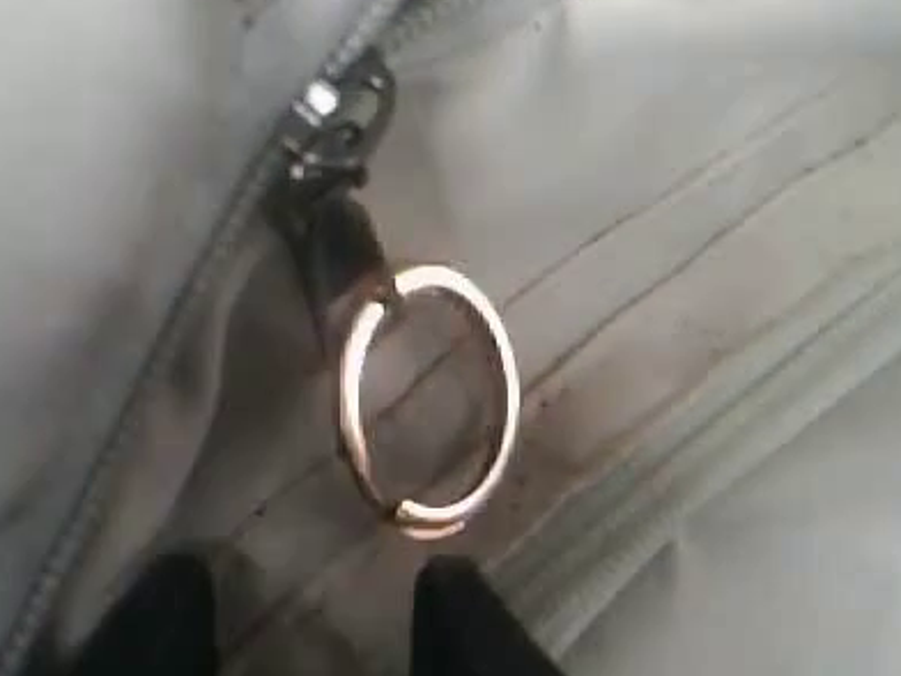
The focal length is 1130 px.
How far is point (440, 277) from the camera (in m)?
0.132
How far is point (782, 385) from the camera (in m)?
0.152
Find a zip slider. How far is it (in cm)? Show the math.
Location: (357, 295)
Edges: (316, 322), (466, 277)
Span in pixels = √((466 − 316)² + (322 − 277)²) = 157 px
Physical span ≈ 1.9 cm
Distance from the camera = focal length × physical span / span in pixels = 1130 × 1.9 / 157 = 13.7 cm
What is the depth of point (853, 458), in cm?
16.3
